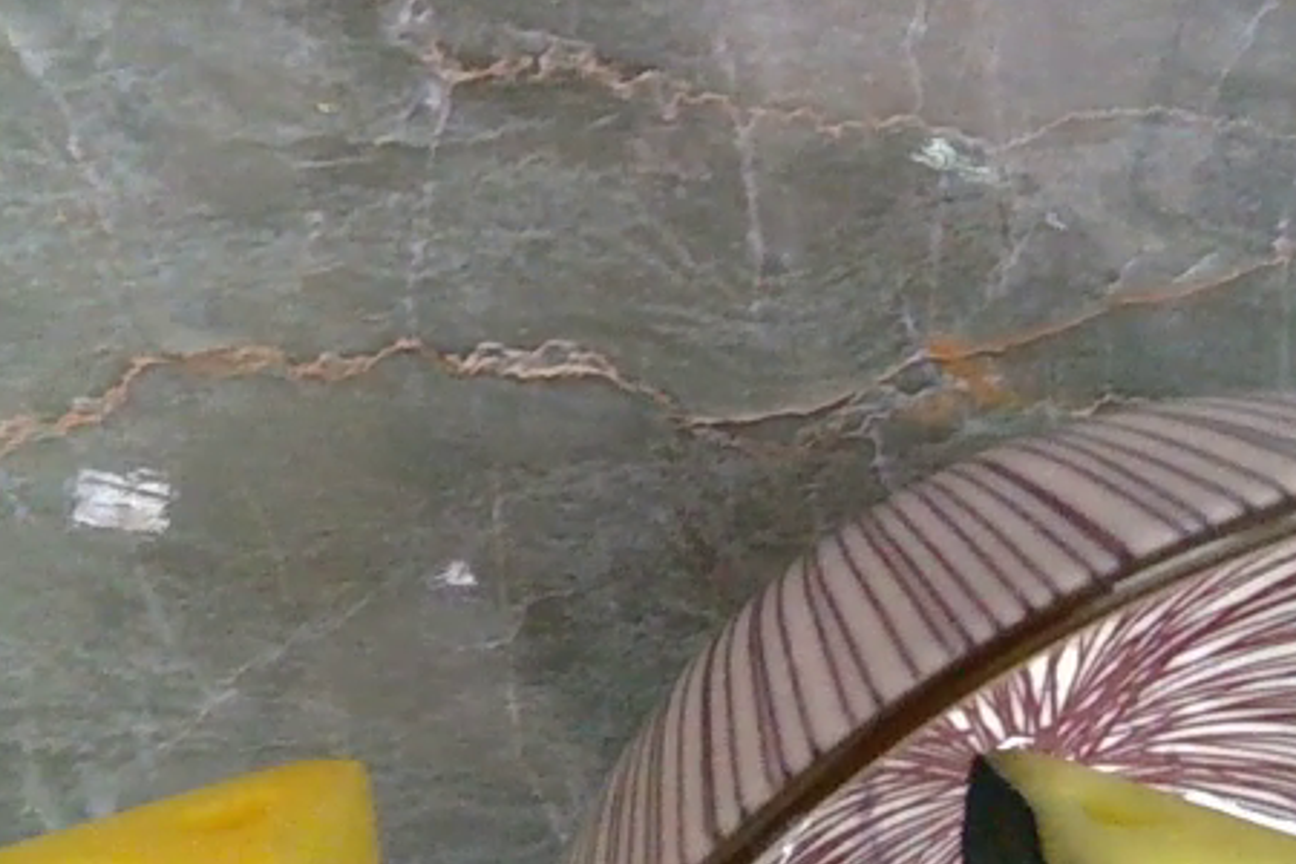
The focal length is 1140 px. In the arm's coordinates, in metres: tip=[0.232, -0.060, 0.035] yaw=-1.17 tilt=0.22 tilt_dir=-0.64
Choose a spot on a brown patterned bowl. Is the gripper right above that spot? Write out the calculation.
Brown patterned bowl: pixel (1288, 609)
Where the gripper would land: (620, 644)
Offset right in the picture ≈ 0.062 m
Offset up in the picture ≈ 0.007 m
Picture right, in the arm's axes = (cos(yaw), sin(yaw)) = (cos(-1.17), sin(-1.17)) = (0.390, -0.921)
Picture up, in the arm's axes = (-sin(yaw), cos(yaw)) = (0.921, 0.390)
Move = offset right × picture right + offset up × picture up = 0.062 × (0.390, -0.921) + 0.007 × (0.921, 0.390) = (0.031, -0.054) m
Goal = tip + move = (0.232, -0.060) + (0.031, -0.054) = (0.263, -0.114) m
Distance to move = √(0.031² + (-0.054)²) = 0.062 m
Lined up (within 0.02 m)? 0.062 ≥ 0.02, so no
